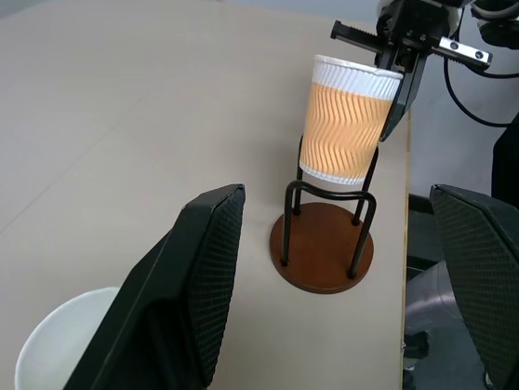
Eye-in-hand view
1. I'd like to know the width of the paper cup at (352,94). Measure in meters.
0.055 m
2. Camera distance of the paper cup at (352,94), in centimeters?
24.3 cm
